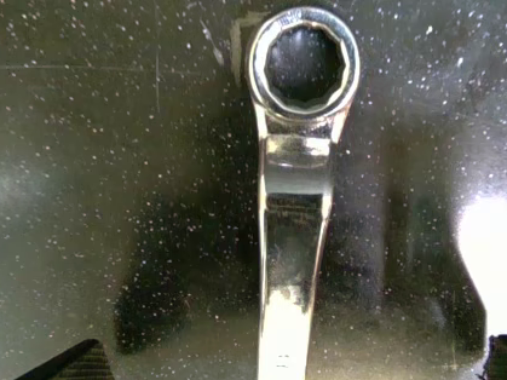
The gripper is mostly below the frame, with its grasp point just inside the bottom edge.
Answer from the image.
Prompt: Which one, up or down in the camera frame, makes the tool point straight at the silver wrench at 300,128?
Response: up

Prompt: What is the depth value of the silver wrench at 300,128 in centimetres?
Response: approx. 8.5 centimetres

